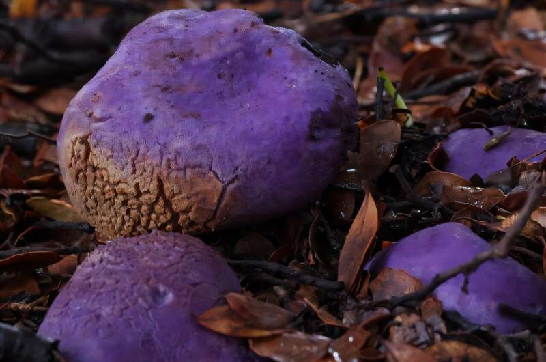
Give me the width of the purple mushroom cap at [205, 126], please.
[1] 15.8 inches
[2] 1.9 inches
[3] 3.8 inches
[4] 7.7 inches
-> 2
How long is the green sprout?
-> 0.5 inches
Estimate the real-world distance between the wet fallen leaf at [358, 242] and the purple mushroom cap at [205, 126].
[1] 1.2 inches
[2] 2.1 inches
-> 1
